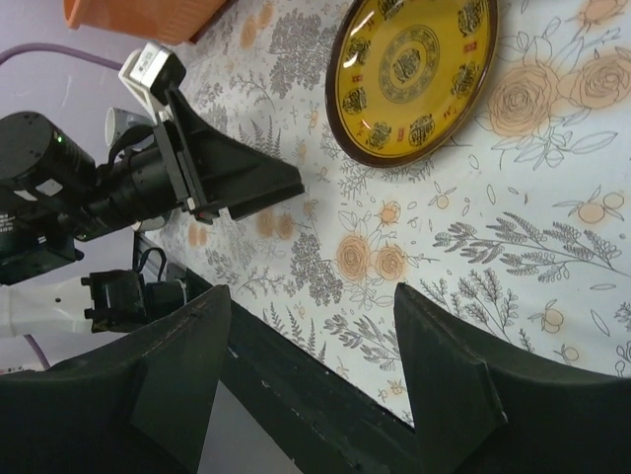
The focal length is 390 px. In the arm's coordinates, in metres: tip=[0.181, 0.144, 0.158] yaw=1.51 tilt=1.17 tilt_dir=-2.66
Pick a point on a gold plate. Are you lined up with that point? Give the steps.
Gold plate: pixel (410, 59)
Spot straight below the gripper: (495, 277)
Offset right in the image ≈ -0.056 m
Offset up in the image ≈ 0.158 m
Image right, in the arm's axes = (cos(yaw), sin(yaw)) = (cos(1.51), sin(1.51)) = (0.061, 0.998)
Image up, in the arm's axes = (-sin(yaw), cos(yaw)) = (-0.998, 0.061)
Move = offset right × image right + offset up × image up = -0.056 × (0.061, 0.998) + 0.158 × (-0.998, 0.061) = (-0.161, -0.046) m
Goal = tip + move = (0.181, 0.144) + (-0.161, -0.046) = (0.020, 0.098) m
Length of the move = √((-0.161)² + (-0.046)²) = 0.167 m
Lined up (within 0.02 m)? 0.167 ≥ 0.02, so no
